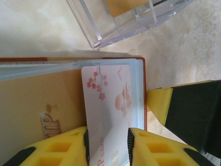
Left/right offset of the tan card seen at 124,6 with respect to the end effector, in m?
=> right: 0.010 m
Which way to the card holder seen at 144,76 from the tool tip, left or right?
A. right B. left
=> A.
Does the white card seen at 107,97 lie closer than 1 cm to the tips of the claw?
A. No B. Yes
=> A.
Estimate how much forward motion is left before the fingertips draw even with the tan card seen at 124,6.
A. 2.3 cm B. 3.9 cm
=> B.
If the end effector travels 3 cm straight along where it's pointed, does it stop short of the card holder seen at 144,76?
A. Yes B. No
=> A.
